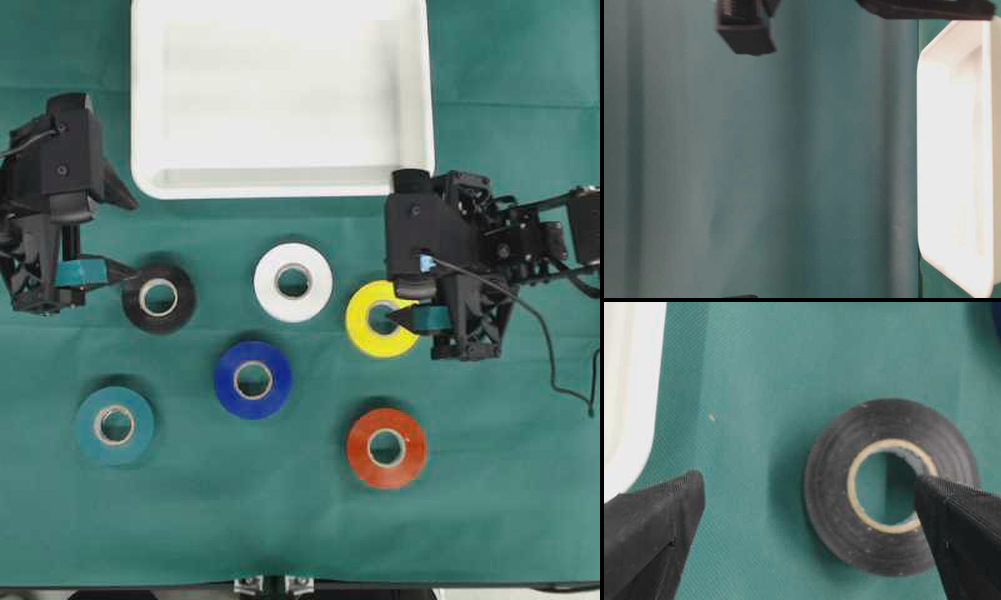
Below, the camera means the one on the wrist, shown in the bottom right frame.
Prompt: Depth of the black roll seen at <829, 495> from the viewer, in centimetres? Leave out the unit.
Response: 23.8

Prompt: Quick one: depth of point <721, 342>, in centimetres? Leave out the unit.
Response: 25.7

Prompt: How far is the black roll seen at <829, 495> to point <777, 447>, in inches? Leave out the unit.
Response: 1.3

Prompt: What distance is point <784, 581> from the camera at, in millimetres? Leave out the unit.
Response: 247

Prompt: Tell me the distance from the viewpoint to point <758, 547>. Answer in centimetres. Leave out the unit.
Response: 24.8

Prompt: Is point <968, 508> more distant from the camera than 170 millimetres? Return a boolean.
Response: false

